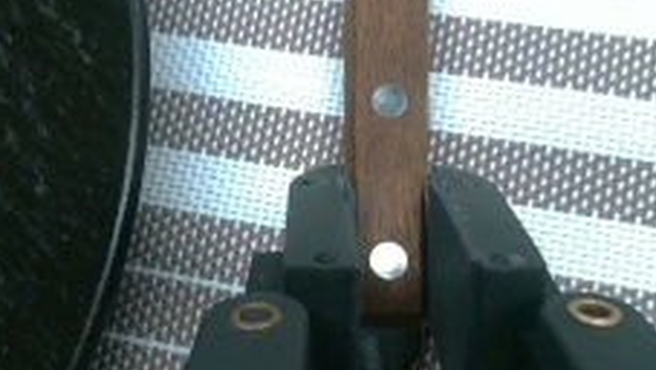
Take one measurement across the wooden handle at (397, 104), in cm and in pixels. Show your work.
Real size ≈ 1.2 cm
Endpoints: (345, 104), (426, 104)
Size in pixels = 426 - 345 = 81 px
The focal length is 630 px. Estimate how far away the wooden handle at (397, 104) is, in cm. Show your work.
Distance = focal length × real size / size in pixels = 630 × 1.2 / 81 = 9.3 cm
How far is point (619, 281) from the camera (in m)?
0.108
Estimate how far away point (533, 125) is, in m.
0.114
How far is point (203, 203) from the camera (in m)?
0.117
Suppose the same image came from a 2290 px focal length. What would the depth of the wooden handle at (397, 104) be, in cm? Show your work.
Distance = focal length × real size / size in pixels = 2290 × 1.2 / 81 = 33.9 cm
